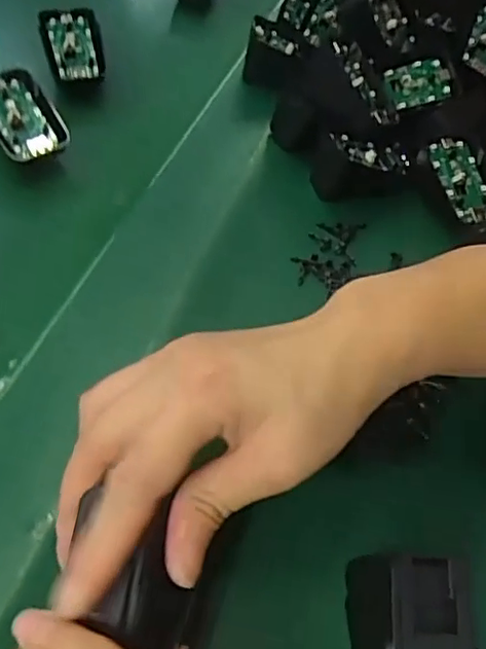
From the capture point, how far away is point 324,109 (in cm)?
39.7

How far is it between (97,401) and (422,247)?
23.6 cm

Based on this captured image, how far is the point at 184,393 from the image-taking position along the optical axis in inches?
8.13

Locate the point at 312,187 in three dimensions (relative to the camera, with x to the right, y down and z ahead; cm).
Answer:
(4.8, -9.3, 42.0)

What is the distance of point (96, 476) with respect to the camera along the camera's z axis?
23.0 cm

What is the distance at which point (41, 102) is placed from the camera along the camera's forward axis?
15.37 inches

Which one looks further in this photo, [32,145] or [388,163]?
[388,163]

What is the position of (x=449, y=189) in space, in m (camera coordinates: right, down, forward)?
(0.134, -0.087, 0.401)

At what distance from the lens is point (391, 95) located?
435 mm

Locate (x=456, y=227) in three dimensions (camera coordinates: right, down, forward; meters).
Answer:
(0.135, -0.061, 0.392)

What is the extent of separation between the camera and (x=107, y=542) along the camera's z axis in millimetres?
202

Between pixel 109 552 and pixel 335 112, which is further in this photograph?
pixel 335 112

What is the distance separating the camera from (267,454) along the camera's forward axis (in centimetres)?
22.2

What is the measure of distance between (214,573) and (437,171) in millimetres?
283

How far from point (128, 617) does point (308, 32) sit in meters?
0.408

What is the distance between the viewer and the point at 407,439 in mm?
308

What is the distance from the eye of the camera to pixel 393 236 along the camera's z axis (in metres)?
0.393

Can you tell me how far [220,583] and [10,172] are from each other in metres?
0.270

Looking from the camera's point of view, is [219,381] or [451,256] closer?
[219,381]

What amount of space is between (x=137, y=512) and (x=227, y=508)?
0.039 meters

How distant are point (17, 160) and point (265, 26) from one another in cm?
22.4

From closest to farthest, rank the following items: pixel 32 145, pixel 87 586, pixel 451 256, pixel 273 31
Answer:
pixel 87 586 < pixel 451 256 < pixel 32 145 < pixel 273 31

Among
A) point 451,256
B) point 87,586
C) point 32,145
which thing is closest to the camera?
point 87,586
